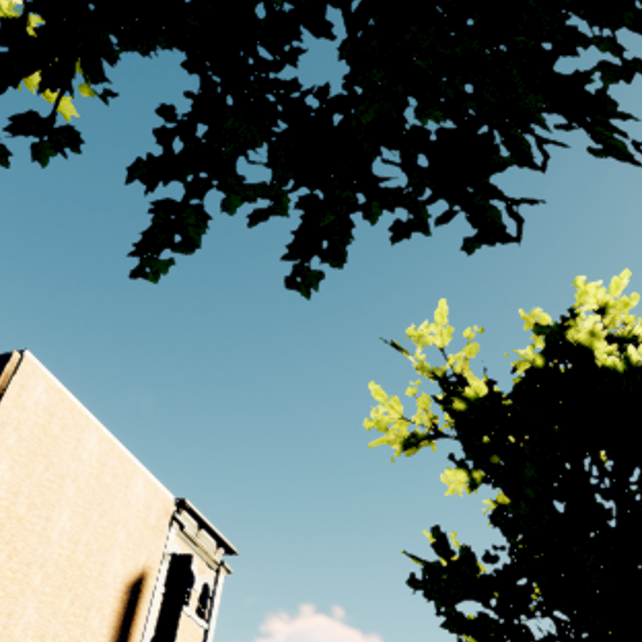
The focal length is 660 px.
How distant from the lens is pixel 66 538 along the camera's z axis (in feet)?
50.8

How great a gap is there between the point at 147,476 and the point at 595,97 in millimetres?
19126

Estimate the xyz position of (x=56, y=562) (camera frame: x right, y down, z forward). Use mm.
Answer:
(-6420, 5849, 14981)

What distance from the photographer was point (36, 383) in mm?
15640

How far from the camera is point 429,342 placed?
10998mm

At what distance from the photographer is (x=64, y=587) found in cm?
1505

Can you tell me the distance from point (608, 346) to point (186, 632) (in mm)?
15312

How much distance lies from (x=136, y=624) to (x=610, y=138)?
18575mm

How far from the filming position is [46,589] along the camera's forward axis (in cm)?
1450

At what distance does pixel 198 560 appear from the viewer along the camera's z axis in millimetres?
20708

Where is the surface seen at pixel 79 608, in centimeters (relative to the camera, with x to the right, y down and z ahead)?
(-598, 705, 1534)

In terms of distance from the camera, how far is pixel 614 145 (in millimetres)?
1792

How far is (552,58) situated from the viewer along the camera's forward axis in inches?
80.1

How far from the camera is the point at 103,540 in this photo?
1670cm

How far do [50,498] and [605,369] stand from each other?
12458 millimetres

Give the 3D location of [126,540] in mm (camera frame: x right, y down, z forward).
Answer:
(-5463, 6080, 17557)
